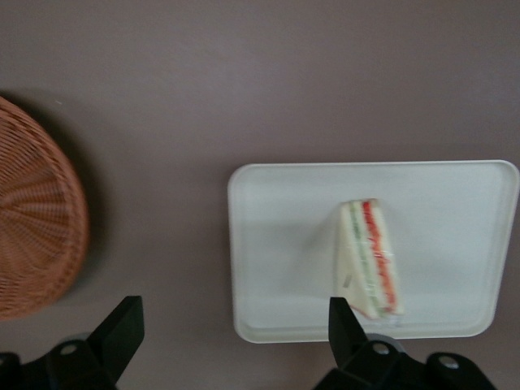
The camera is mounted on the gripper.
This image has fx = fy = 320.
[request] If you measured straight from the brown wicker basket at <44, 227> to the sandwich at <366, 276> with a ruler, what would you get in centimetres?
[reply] Looks like 40.9 centimeters.
